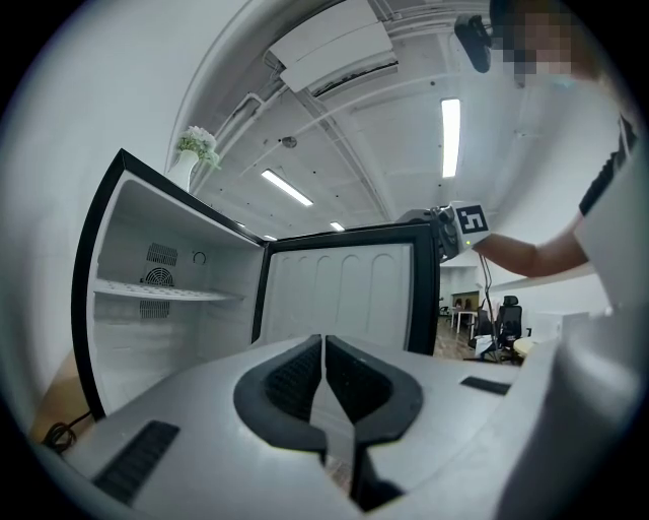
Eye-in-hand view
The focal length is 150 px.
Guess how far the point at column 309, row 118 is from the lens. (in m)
1.82 metres.
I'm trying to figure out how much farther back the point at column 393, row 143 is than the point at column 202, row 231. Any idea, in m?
1.79 metres.
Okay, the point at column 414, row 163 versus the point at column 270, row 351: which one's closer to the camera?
The point at column 270, row 351.
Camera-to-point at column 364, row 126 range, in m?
1.89 metres.
